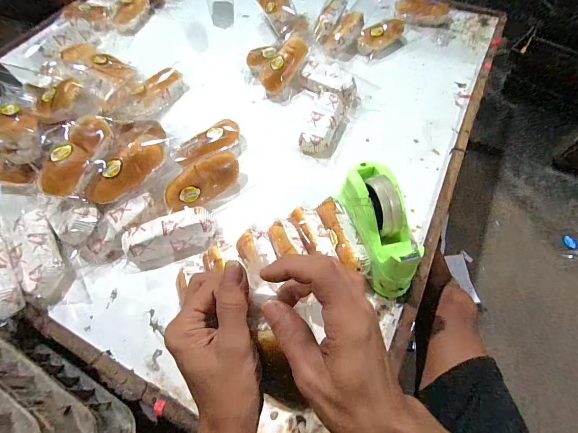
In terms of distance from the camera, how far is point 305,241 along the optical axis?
452 millimetres

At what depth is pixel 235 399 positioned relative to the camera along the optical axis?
0.200 metres

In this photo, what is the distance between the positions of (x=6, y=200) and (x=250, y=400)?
616 mm

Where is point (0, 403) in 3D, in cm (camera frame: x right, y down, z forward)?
(-27.1, 17.6, 27.8)

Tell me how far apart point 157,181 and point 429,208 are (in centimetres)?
50.2

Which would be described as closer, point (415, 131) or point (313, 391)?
point (313, 391)

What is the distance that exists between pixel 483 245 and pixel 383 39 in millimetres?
625

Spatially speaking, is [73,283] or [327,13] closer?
[73,283]

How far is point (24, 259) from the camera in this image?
47.8cm

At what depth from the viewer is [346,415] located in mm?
174

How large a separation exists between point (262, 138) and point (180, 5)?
24.48 inches

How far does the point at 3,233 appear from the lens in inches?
18.47

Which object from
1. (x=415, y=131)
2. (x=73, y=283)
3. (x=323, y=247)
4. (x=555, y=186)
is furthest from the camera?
(x=555, y=186)

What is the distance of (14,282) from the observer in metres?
0.441

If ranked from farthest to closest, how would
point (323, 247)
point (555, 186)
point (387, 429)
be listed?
1. point (555, 186)
2. point (323, 247)
3. point (387, 429)

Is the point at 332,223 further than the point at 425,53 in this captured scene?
No

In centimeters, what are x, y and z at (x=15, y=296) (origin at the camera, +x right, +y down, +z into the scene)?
(-40.5, 11.8, 43.8)

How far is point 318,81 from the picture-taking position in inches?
26.18

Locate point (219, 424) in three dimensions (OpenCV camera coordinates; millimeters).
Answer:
(-46, 140, 198)

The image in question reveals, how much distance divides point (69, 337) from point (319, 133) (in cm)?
54.1

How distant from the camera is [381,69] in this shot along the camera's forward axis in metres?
0.760

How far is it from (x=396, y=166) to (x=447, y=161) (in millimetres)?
102

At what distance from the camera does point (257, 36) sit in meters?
0.817
